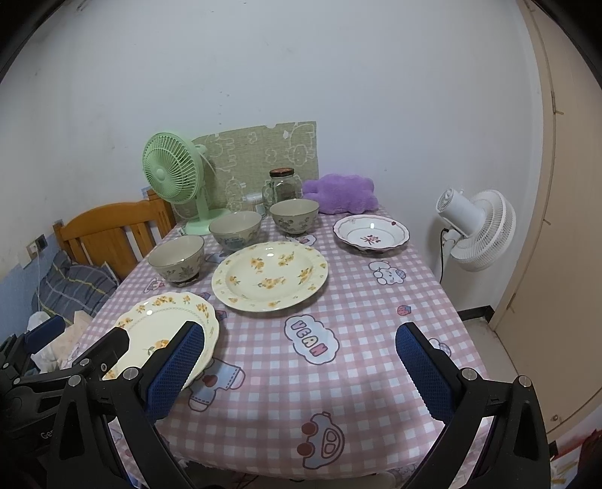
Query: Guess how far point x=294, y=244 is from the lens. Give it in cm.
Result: 47.6 centimeters
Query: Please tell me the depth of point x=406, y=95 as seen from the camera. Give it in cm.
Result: 55.2 centimeters
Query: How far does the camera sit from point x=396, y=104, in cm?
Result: 57.2 centimeters
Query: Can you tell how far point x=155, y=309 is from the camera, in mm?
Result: 344 millimeters
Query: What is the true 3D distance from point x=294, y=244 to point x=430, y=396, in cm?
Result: 42.0 centimeters
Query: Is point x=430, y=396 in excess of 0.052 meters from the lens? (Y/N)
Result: Y
